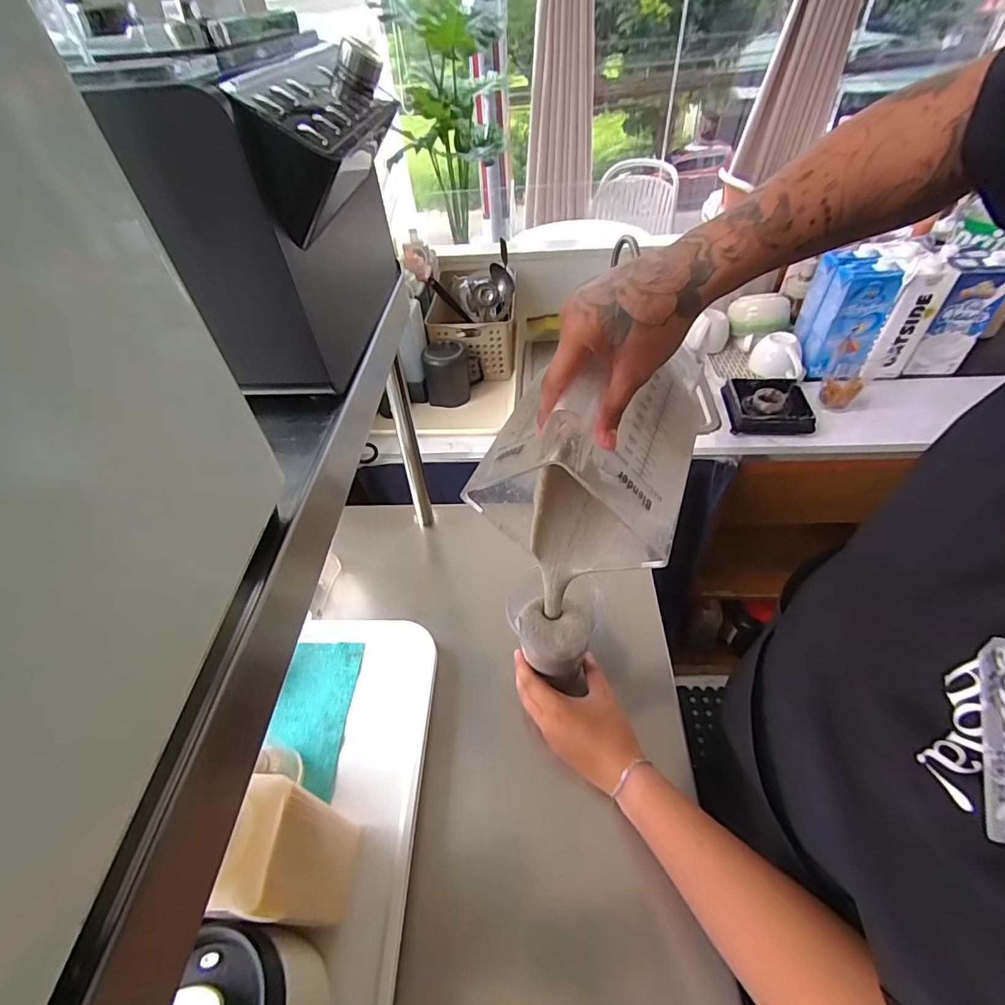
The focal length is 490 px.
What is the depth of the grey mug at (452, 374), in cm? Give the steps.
Edge pixels: (451, 340), (451, 408)
Physical span ≈ 14.0 cm
Span in pixels = 408 − 340 = 68 px
Distance = focal length × physical span ÷ span in pixels = 490 × 14.0 ÷ 68 = 100.9 cm
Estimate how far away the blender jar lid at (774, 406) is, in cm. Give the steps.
Edge pixels: (725, 406), (810, 407)
Physical span ≈ 16.1 cm
Span in pixels = √((810 − 725)² + (407 − 406)²) = 85 px
Distance = focal length × physical span ÷ span in pixels = 490 × 16.1 ÷ 85 = 92.8 cm
